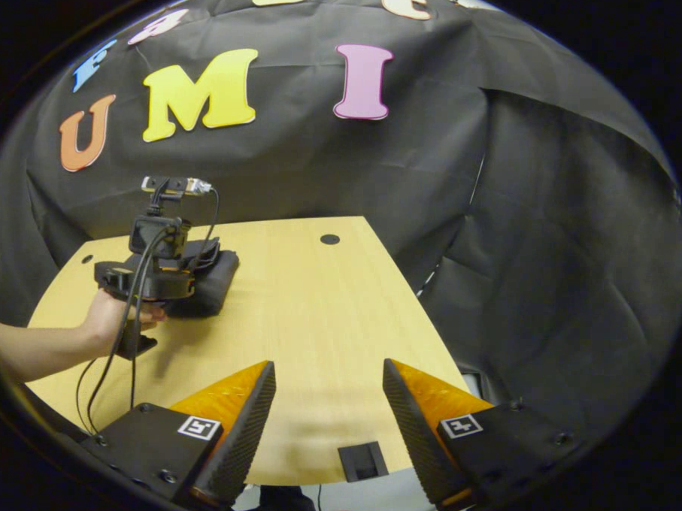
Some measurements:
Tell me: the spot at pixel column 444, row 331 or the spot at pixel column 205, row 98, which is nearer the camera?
the spot at pixel column 205, row 98
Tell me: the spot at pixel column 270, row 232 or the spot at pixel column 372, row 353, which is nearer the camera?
the spot at pixel column 372, row 353
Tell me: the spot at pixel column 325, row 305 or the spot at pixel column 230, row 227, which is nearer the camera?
the spot at pixel column 325, row 305
